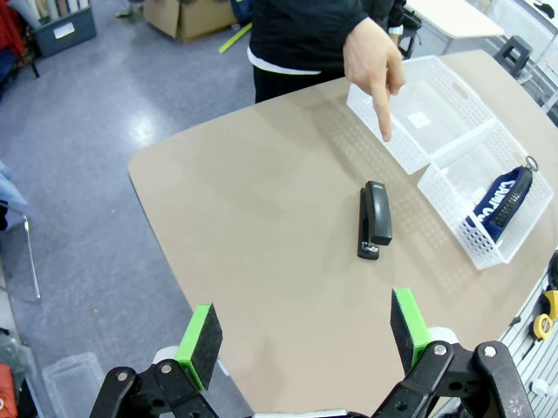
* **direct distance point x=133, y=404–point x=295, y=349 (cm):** 32.8
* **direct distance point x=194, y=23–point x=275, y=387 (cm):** 225.8
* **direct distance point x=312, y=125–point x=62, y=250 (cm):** 132.4
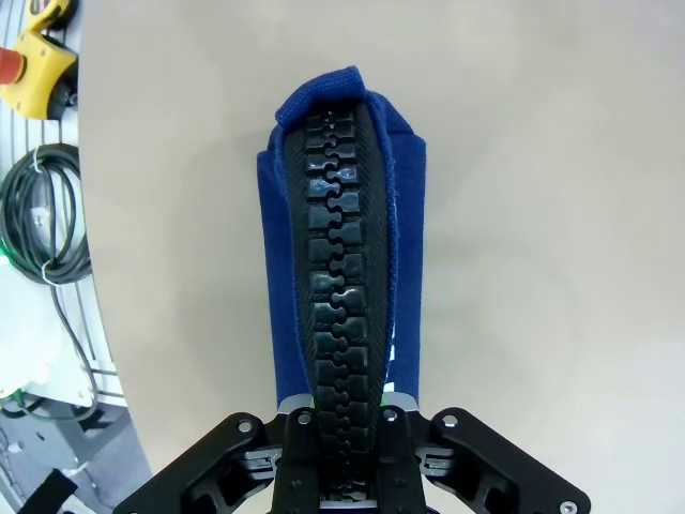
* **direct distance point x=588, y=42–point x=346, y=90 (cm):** 15.5
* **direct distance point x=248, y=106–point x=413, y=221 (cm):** 9.9
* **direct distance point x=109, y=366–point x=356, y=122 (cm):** 41.5
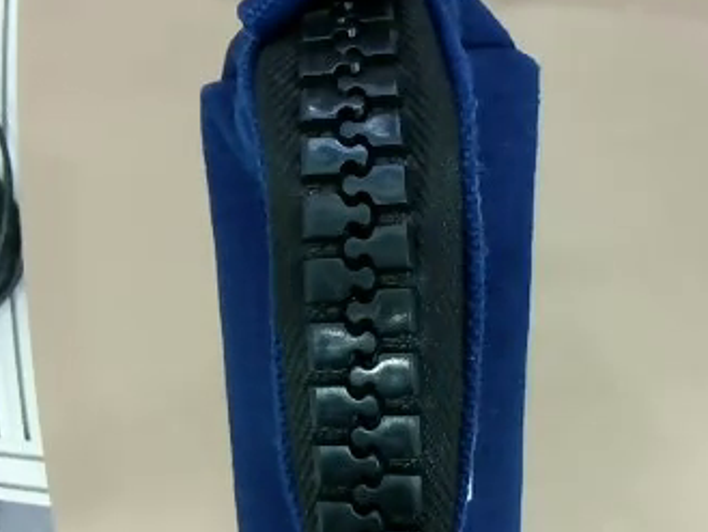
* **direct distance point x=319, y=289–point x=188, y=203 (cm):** 33.0
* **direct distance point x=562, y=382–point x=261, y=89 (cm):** 34.4
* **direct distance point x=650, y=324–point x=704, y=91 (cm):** 12.8
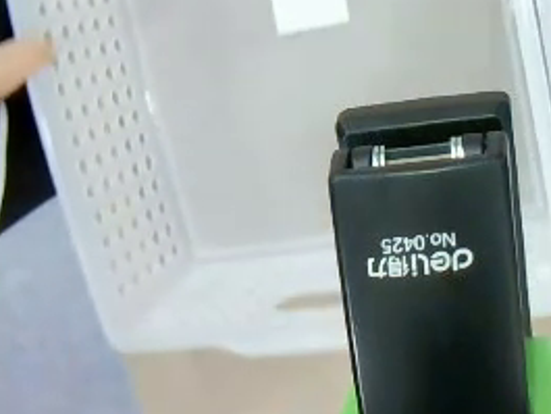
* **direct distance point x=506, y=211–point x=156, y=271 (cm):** 28.6
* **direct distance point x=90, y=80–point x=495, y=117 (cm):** 26.2
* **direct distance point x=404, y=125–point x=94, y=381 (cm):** 173.7
